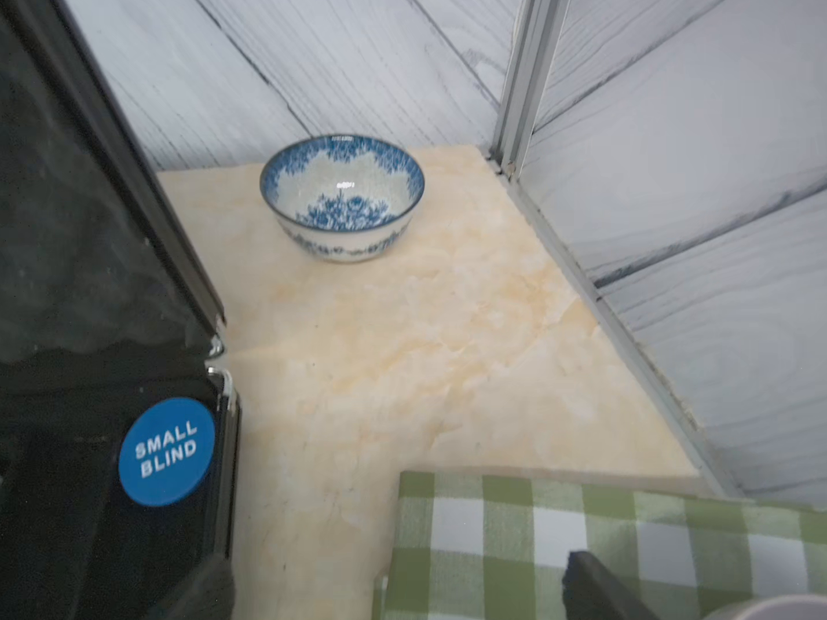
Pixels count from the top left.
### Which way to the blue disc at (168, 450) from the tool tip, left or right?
Left, as far as I can tell.

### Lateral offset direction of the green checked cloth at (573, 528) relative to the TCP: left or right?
Right, I think.

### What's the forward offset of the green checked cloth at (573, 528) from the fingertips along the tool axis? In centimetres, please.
Approx. 6.8 centimetres.

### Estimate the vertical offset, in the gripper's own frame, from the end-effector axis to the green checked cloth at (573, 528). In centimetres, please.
The gripper should go 7.2 centimetres down.

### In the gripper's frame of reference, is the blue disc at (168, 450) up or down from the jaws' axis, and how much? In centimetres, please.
It's 3.8 centimetres down.

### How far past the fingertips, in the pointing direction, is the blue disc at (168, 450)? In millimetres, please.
About 79 millimetres, forward only.

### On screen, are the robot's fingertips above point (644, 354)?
No.

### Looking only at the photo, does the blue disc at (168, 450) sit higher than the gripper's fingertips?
Yes.

